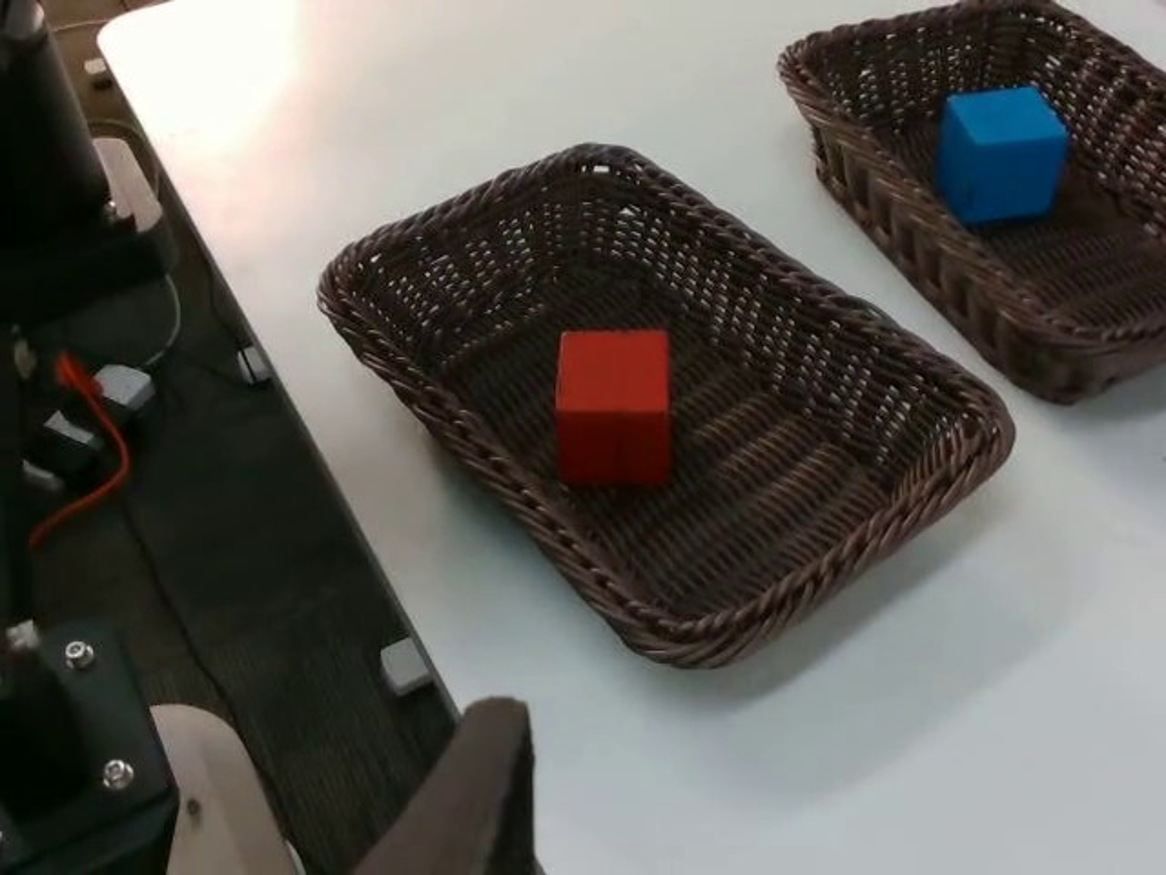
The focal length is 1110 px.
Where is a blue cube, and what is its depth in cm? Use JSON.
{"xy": [1002, 152], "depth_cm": 58.4}
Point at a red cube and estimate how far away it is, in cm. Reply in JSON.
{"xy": [616, 405], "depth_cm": 46.6}
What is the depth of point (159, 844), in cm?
33.4
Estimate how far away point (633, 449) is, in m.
0.481
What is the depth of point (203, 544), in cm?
146.2
